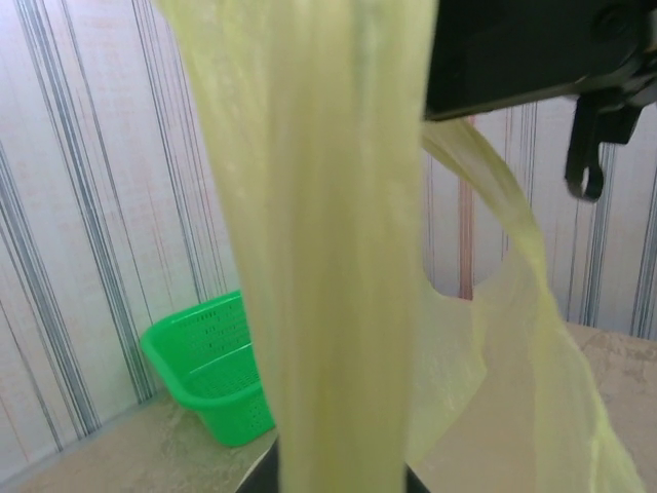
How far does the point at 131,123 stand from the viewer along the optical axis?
565 millimetres

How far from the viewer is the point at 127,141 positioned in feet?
1.851

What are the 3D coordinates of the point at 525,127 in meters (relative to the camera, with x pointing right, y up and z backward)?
(0.348, 0.201, -0.688)

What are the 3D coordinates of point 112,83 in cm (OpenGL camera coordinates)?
(-28.8, 21.8, -53.9)

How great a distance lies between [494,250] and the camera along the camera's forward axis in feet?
2.570

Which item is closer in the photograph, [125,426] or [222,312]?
[125,426]

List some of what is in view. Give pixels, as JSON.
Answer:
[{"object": "green mesh basket", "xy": [210, 365]}]

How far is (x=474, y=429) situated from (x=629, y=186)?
0.453m

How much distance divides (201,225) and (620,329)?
73.3 cm

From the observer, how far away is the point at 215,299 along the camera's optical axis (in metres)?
0.680

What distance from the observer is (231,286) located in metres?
0.726

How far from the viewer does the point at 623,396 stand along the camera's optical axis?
1.636 feet

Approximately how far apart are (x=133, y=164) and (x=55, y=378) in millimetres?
308

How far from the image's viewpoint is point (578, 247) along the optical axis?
27.00 inches

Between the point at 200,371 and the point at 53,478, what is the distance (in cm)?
22.1

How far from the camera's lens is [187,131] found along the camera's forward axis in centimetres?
63.0

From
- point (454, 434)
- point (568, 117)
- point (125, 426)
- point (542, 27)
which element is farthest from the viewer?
point (568, 117)
